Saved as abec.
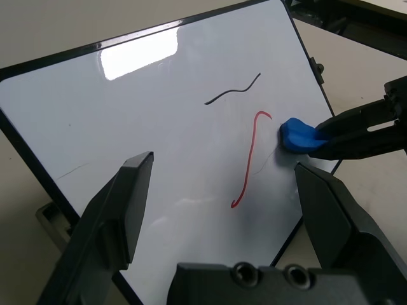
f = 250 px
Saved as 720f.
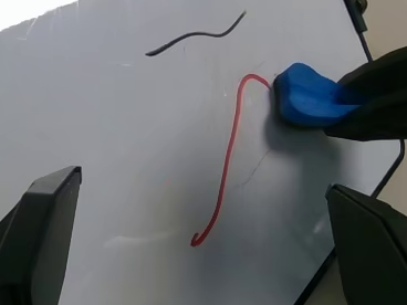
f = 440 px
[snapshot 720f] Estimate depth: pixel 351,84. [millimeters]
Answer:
235
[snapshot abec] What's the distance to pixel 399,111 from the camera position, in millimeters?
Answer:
193
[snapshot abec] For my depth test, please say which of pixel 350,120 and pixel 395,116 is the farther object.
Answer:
pixel 350,120
